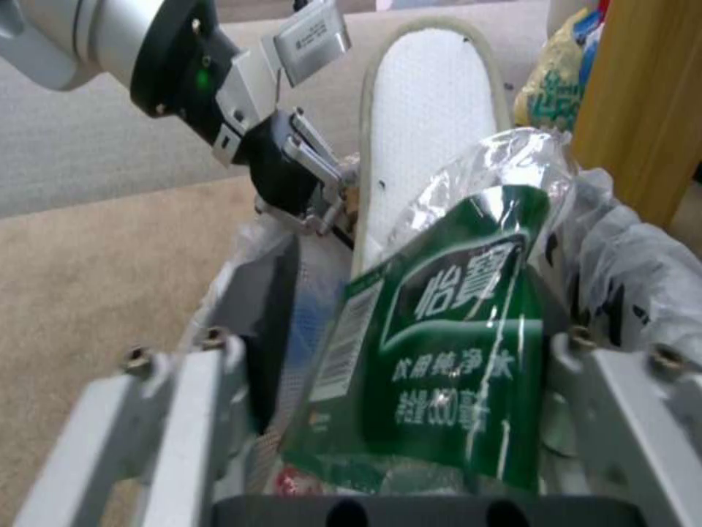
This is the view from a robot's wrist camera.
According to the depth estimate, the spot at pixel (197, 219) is 37.5 inches from the camera.
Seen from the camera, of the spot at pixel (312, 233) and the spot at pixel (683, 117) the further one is the spot at pixel (683, 117).
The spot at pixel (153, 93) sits 7.2 inches from the camera.
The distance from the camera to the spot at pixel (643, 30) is 24.7 inches.
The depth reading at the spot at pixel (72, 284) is 30.5 inches.
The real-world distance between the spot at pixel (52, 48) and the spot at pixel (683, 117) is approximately 41.5 inches.
